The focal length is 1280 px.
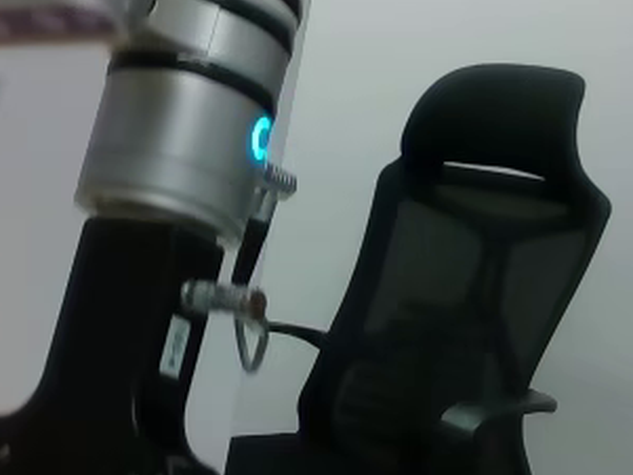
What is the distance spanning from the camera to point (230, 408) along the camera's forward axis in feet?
2.779

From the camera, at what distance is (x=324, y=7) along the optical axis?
2.596 m

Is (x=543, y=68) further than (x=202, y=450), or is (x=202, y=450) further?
(x=543, y=68)

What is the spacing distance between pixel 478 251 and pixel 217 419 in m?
1.533

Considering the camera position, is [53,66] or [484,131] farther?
[484,131]

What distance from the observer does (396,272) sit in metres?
2.391

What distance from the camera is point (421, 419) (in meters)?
2.300

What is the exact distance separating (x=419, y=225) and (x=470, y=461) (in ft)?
2.169

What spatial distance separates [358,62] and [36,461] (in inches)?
89.11

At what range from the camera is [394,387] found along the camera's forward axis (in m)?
2.332

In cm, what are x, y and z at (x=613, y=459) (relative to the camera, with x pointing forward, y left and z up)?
(269.3, -61.7, -46.5)

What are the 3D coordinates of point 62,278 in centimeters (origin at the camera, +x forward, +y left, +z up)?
(82.5, 16.5, -2.6)

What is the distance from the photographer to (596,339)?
266.6cm

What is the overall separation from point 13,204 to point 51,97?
73mm

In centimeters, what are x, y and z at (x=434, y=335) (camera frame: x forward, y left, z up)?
(233.0, -21.4, -17.8)

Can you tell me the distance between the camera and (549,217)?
90.17 inches

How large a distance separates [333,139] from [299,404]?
561mm

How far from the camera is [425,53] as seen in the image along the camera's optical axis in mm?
2612

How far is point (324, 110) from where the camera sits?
2623 mm

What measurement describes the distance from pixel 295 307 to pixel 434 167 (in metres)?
0.475
